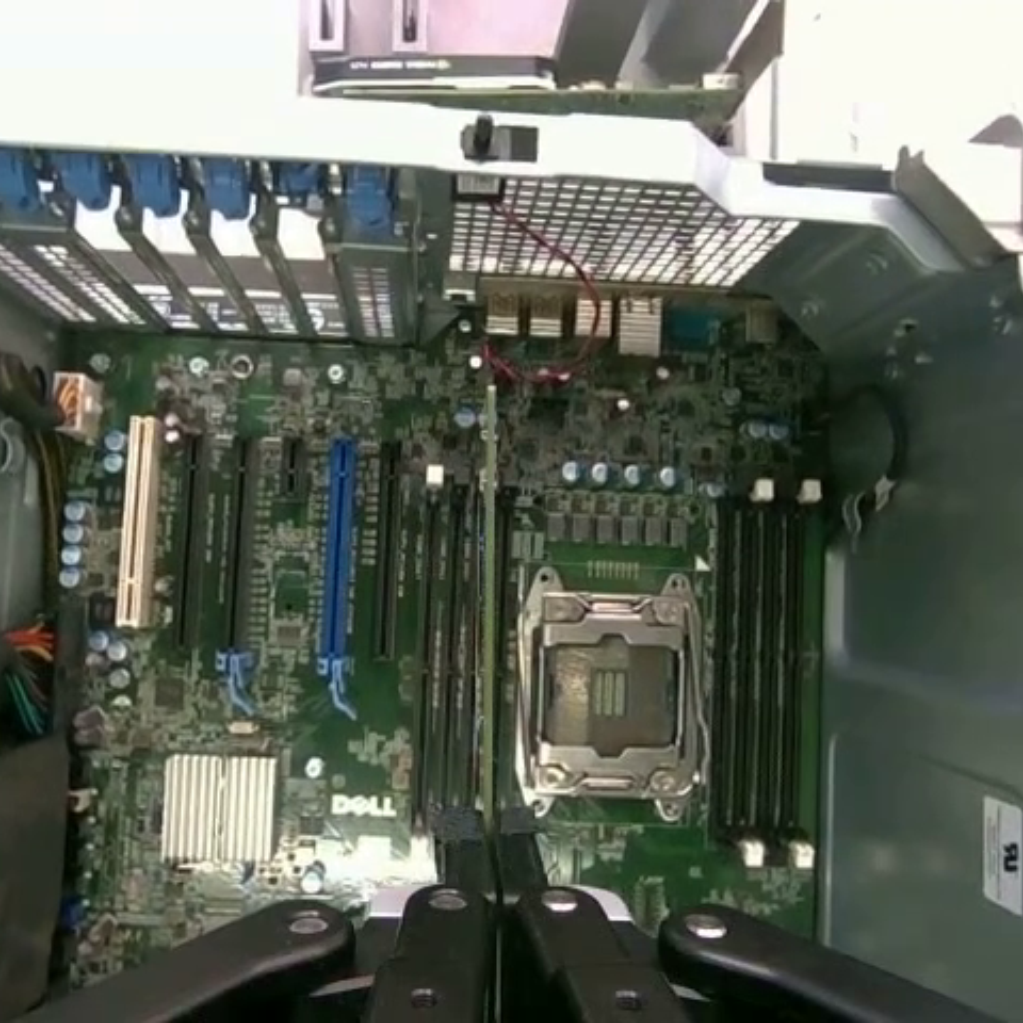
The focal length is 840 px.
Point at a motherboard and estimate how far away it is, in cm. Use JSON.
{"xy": [386, 585], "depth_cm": 34.3}
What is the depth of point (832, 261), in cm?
26.6
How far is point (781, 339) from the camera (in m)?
0.36
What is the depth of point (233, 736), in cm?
34.5
